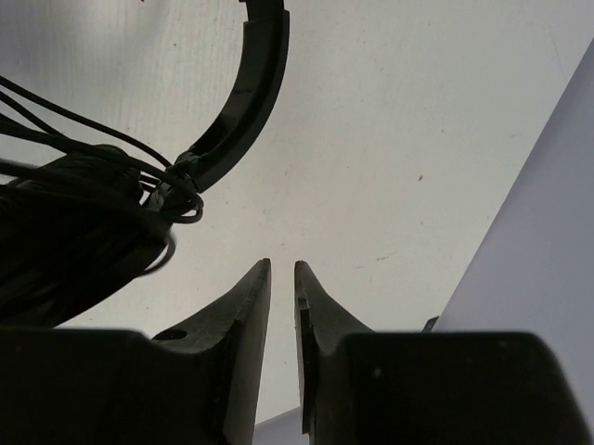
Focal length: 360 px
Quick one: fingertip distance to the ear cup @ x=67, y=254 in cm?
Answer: 7.7 cm
